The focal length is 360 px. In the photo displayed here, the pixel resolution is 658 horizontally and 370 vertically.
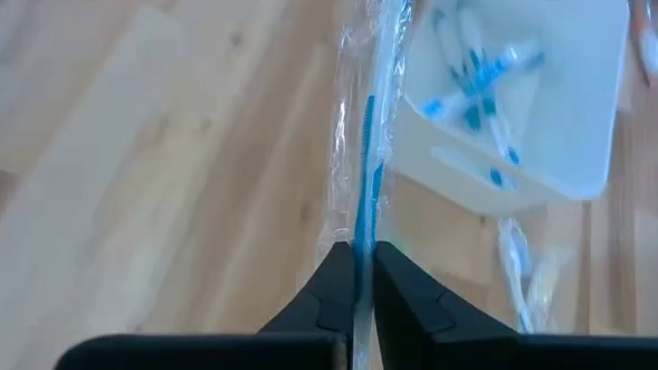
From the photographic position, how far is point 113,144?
0.233 metres

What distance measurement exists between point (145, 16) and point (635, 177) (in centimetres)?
43.5

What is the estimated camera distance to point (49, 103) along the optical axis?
233 millimetres

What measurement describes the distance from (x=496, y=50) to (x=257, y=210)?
24.0cm

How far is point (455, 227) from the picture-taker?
0.268m

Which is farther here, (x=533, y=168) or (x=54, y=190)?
(x=533, y=168)

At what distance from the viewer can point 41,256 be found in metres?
0.205

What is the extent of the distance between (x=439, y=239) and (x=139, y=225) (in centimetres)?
20.1

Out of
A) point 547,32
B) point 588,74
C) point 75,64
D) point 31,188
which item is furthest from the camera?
point 547,32

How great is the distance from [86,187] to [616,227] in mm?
402

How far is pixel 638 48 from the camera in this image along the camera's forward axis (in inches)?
15.08

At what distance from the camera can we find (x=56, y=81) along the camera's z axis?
0.238 meters

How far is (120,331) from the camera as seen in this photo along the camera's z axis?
20.1cm

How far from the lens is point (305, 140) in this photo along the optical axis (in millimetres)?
264

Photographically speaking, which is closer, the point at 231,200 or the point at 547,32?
the point at 231,200

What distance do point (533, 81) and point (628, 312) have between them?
205mm

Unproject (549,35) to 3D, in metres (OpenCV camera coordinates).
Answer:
(0.191, -0.130, 0.311)

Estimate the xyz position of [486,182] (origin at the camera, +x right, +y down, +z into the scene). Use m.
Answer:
(0.100, -0.001, 0.227)

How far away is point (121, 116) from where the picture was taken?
0.240m

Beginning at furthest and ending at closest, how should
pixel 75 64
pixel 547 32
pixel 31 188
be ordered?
pixel 547 32 → pixel 75 64 → pixel 31 188

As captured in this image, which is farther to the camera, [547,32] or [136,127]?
[547,32]

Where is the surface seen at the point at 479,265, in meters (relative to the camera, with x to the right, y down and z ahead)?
(0.110, 0.059, 0.262)

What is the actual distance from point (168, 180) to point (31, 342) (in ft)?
0.363
